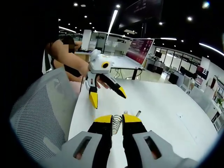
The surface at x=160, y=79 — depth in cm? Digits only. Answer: 351
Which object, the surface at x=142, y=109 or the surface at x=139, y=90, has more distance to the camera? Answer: surface at x=139, y=90
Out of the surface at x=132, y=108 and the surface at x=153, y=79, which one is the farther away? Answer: surface at x=153, y=79
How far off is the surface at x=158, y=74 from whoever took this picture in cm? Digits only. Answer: 444
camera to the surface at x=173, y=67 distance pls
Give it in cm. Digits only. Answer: 409
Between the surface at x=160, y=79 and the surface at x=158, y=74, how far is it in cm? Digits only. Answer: 115
